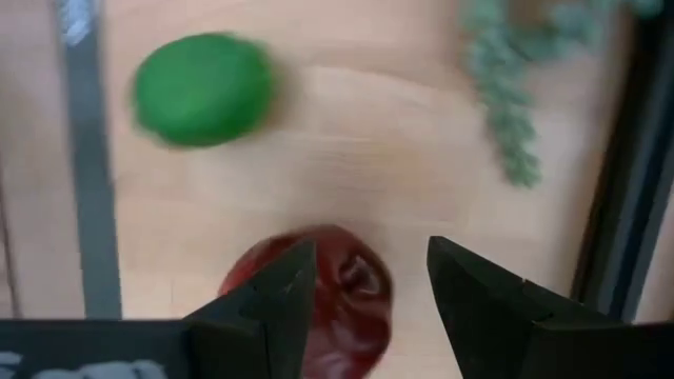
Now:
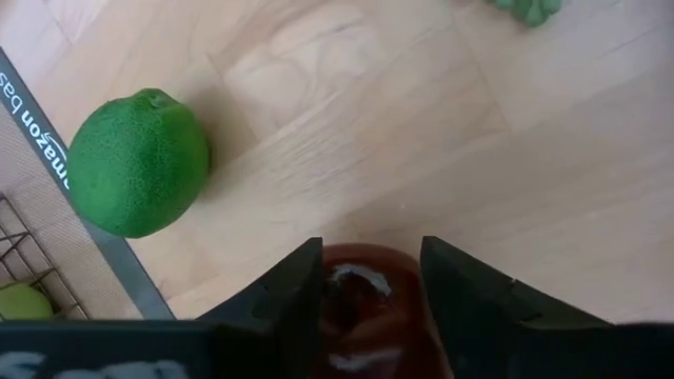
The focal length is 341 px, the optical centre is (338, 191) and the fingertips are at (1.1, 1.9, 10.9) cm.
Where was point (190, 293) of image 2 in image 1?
[149, 200]
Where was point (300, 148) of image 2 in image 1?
[329, 155]
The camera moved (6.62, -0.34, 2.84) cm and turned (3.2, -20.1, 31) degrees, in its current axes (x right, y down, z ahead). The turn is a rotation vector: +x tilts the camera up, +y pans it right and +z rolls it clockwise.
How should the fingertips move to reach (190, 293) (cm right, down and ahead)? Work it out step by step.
Same point in image 1: (149, 200)
Lens distortion: small
With the camera's turn undone = (149, 200) rotated by (-3.2, 20.1, -31) degrees = (311, 273)
Shift in x = 311 − 190 = 121 px
Pixels from centre = 311 − 338 = -27 px
Depth = (focal length × move right − pixels from centre × move ahead) / shift = (341 × 6.62 − (-27) × 2.84) / 121 = (2257.42 − (-76.68)) / 121 = 2334.1 / 121 = 19.3 cm
Right of the camera = (x − centre x) × depth / focal length = (190 − 338) × 19.3 / 341 = -8.4 cm
Down from the camera = (y − centre y) × depth / focal length = (293 − 191) × 19.3 / 341 = 5.8 cm
Offset = (right, down, depth) − fingertips = (-8.4, 5.8, 19.3) − (1.1, 1.9, 10.9) = (-9.5, 3.9, 8.4) cm
Is that point where the fingertips would close? no
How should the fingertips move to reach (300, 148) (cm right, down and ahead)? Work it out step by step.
Same point in image 1: (329, 155)
Lens distortion: small
With the camera's turn undone = (329, 155) rotated by (-3.2, 20.1, -31) degrees = (433, 150)
Shift in x = 433 − 300 = 133 px
Pixels from centre = 433 − 338 = 95 px
Depth = (focal length × move right − pixels from centre × move ahead) / shift = (341 × 6.62 − 95 × 2.84) / 133 = (2257.42 − 269.8) / 133 = 1987.62 / 133 = 14.9 cm
Right of the camera = (x − centre x) × depth / focal length = (300 − 338) × 14.9 / 341 = -1.7 cm
Down from the camera = (y − centre y) × depth / focal length = (148 − 191) × 14.9 / 341 = -1.9 cm
Offset = (right, down, depth) − fingertips = (-1.7, -1.9, 14.9) − (1.1, 1.9, 10.9) = (-2.8, -3.8, 4.0) cm
Is that point where the fingertips would close? no
